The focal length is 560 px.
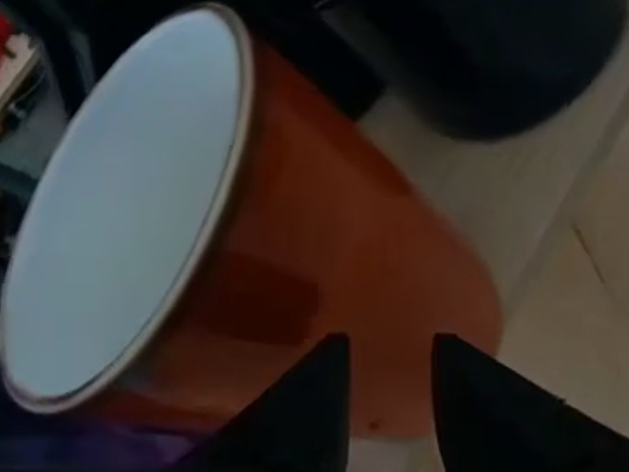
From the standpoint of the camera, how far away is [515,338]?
1.056 ft

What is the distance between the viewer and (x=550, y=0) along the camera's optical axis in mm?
171

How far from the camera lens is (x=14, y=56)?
82.87 inches

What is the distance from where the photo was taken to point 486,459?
7.4 cm

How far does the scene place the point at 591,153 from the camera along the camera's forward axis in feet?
0.588

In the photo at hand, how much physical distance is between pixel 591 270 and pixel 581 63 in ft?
0.528

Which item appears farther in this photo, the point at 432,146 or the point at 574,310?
the point at 574,310

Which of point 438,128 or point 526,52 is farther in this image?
point 438,128

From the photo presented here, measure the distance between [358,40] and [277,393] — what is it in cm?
13.9

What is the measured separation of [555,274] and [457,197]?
14.8 cm

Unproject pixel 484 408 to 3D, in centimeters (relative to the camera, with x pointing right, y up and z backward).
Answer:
(2.3, -2.4, -7.4)

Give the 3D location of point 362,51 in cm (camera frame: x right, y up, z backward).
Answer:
(1.6, 6.2, -19.1)

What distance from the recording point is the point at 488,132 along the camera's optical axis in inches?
7.98

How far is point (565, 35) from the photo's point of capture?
0.580 ft

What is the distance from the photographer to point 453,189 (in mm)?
211

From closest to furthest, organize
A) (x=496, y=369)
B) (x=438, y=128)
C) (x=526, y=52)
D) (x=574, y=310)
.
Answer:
1. (x=496, y=369)
2. (x=526, y=52)
3. (x=438, y=128)
4. (x=574, y=310)

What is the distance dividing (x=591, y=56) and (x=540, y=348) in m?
0.181

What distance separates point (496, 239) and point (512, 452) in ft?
0.435

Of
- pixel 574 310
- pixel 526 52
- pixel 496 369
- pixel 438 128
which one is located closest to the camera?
pixel 496 369

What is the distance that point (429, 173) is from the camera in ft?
0.731

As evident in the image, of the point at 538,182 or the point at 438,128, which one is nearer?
the point at 538,182

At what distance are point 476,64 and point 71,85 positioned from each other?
14.0 cm

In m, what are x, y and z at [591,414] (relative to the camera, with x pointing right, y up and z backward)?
(0.144, -0.092, -0.276)
